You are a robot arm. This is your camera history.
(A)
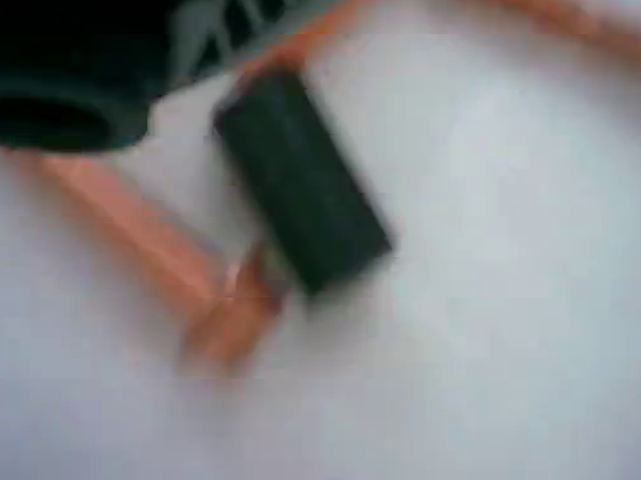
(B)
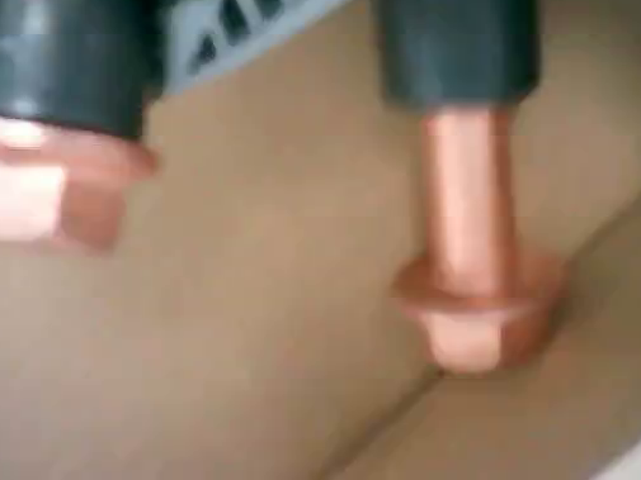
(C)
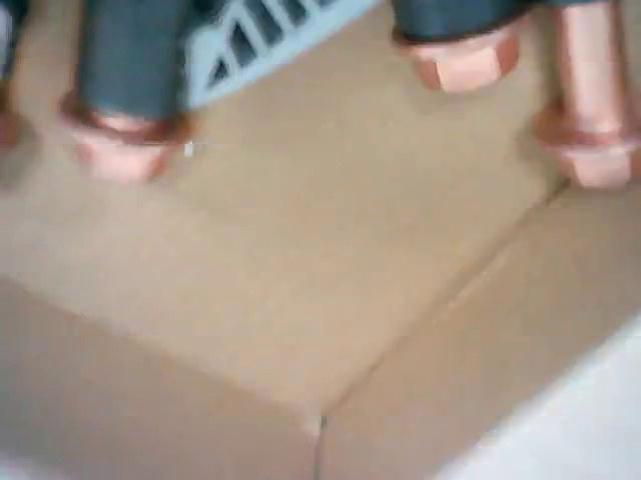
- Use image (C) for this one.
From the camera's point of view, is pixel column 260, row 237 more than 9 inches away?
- no
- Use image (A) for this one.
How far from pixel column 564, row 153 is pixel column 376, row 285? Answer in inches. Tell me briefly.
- That's roughly 3.5 inches.
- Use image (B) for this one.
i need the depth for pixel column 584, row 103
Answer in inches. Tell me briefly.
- Close to 7.4 inches.
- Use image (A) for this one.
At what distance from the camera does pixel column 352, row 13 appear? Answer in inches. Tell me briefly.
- Maybe 8.7 inches.
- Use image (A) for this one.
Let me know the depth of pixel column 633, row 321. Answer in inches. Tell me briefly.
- Roughly 9.3 inches.
